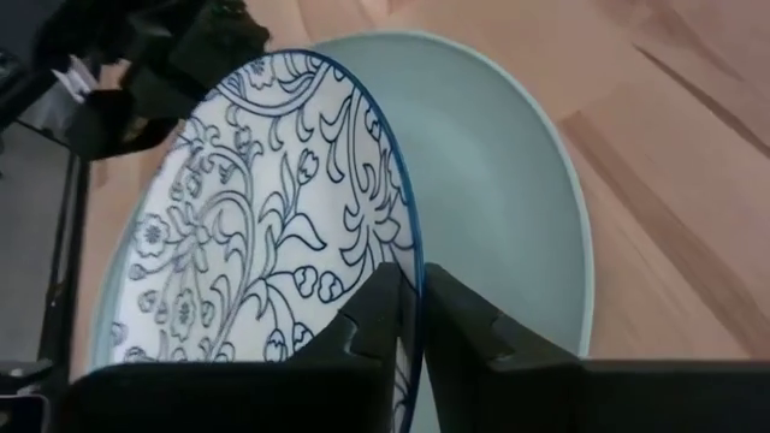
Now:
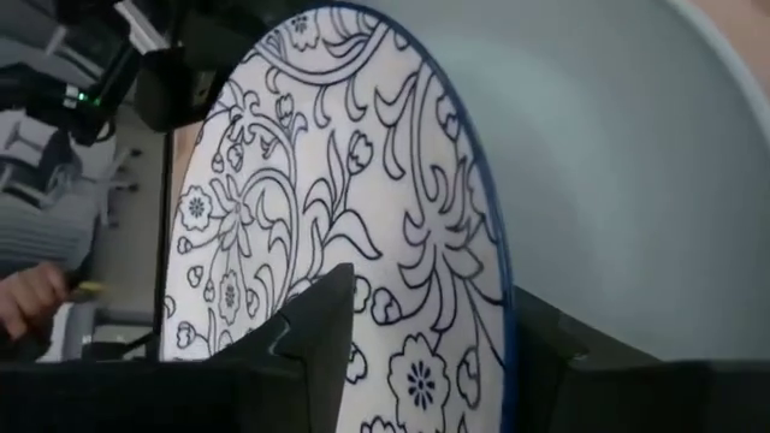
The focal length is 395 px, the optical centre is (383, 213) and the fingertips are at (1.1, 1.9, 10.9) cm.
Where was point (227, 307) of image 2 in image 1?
[181, 324]
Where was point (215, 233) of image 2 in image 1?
[171, 257]
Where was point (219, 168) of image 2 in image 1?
[179, 197]
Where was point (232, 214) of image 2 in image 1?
[189, 237]
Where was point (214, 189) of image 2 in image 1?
[172, 216]
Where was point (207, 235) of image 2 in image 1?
[162, 260]
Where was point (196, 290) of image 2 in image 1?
[148, 314]
